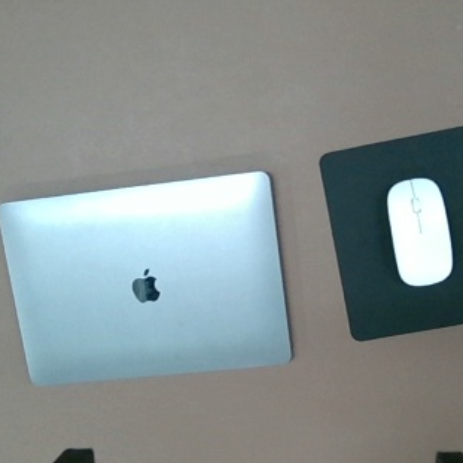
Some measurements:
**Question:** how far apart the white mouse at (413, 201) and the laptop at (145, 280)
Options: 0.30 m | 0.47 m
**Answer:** 0.30 m

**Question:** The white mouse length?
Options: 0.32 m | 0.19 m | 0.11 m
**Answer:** 0.11 m

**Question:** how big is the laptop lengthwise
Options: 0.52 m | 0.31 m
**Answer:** 0.31 m

